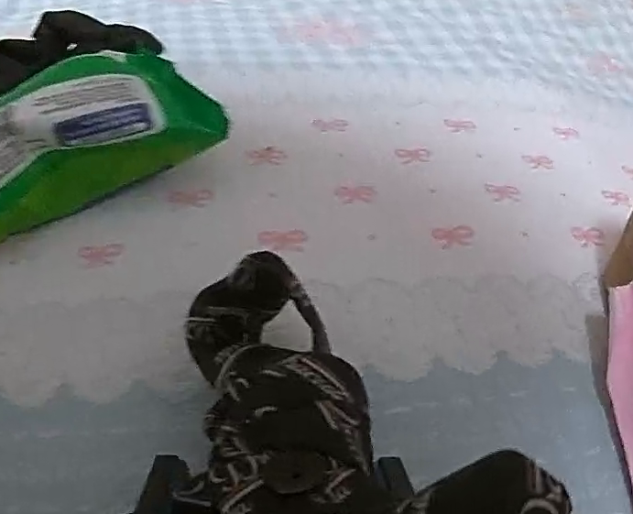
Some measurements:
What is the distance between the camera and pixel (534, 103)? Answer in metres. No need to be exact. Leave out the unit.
0.28
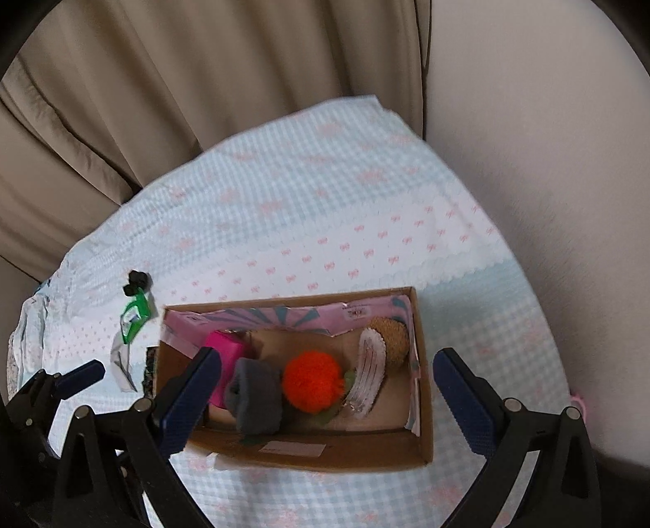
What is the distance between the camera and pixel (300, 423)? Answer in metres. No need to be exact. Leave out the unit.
0.27
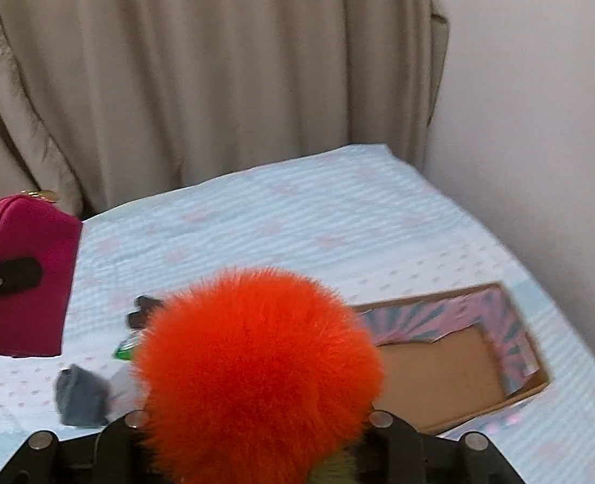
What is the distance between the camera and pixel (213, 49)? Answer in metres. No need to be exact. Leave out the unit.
0.67
